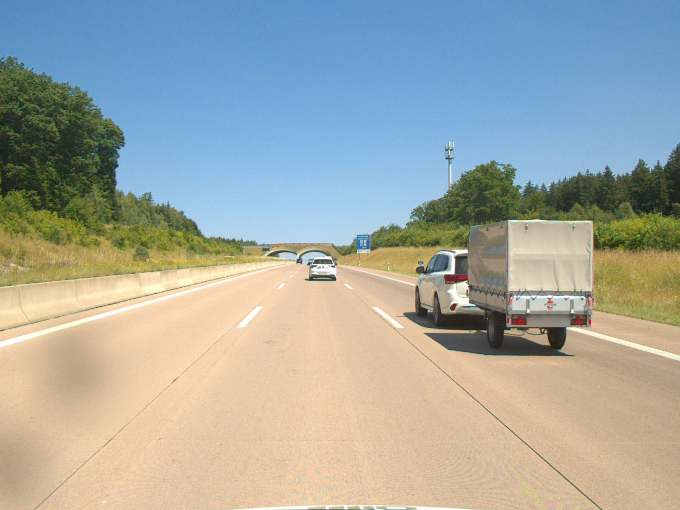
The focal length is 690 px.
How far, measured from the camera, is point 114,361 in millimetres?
9693

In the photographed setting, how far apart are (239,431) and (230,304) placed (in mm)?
15504

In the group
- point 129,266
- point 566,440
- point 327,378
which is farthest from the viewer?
point 129,266

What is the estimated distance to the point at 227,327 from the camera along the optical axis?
47.1 ft

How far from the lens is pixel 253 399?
7338 millimetres

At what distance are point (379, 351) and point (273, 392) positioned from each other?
3.59 metres

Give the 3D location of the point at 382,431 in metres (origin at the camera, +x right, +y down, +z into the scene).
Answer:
(0.37, 1.46, 5.99)

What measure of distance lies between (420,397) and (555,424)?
1.60 meters

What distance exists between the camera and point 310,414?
6.65 m

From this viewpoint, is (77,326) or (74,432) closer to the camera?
(74,432)

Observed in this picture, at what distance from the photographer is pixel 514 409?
696 cm

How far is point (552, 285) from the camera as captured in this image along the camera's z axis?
9.57 meters

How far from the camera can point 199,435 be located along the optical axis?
581cm

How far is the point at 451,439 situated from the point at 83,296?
15.2 metres

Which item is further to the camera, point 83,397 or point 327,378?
point 327,378

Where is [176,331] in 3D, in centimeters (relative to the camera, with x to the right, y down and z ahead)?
(-325, 145, 1356)

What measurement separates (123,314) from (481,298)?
29.8 feet

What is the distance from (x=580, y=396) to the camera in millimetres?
7628

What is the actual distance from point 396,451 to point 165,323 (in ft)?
35.0

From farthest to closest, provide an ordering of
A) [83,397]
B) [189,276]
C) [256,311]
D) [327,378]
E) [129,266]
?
[189,276]
[129,266]
[256,311]
[327,378]
[83,397]

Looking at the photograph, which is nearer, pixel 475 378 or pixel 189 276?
pixel 475 378

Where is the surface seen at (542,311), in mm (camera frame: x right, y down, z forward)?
(2792, 749, 9549)

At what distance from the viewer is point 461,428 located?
20.5 feet
